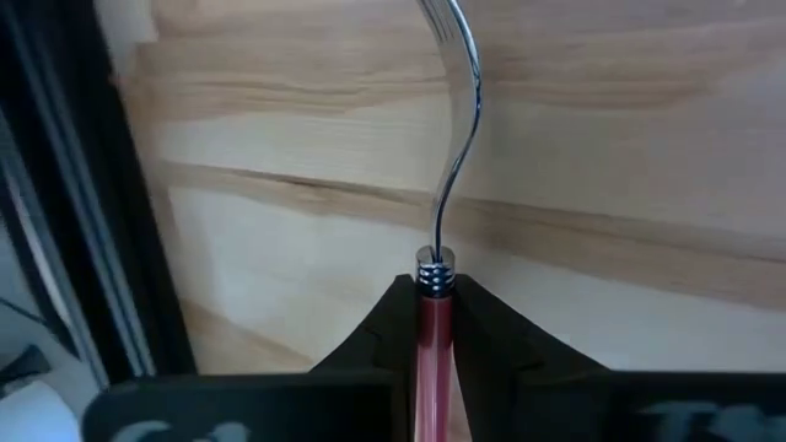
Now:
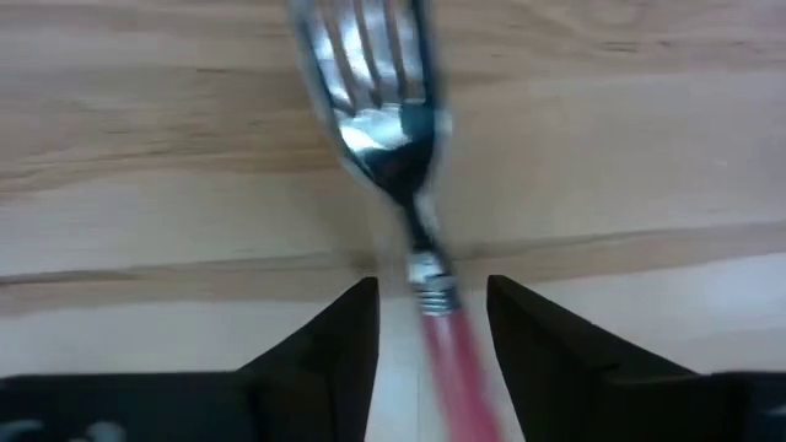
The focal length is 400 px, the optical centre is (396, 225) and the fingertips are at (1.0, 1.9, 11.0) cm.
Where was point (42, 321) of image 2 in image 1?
[332, 227]
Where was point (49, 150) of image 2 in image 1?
[376, 71]
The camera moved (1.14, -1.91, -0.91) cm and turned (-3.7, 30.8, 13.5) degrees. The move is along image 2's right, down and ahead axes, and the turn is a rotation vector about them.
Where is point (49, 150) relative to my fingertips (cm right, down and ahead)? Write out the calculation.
Same point in image 1: (376, 71)
Lens distortion: small
Corrected for the turn = (376, 71) rotated by (3.7, -30.8, -13.5) degrees = (73, 41)
Shift in y = 41 - 150 = -109 px
Pixels from centre = 41 - 225 = -184 px
Depth = (focal length * move down - pixels from centre * move ahead) / shift = (400 * (-1.91) - (-184) * (-0.91)) / (-109) = (-764 - 167.44) / (-109) = -931.44 / (-109) = 8.5 cm
Right of the camera = (x - centre x) * depth / focal length = (49 - 396) * 8.5 / 400 = -7.4 cm
Down from the camera = (y - centre y) * depth / focal length = (150 - 225) * 8.5 / 400 = -1.6 cm
From the fingertips = (right, down, depth) - fingertips = (-7.4, -1.6, 8.5) - (1.0, 1.9, 11.0) = (-8.4, -3.5, -2.5) cm
Between the fingers? no
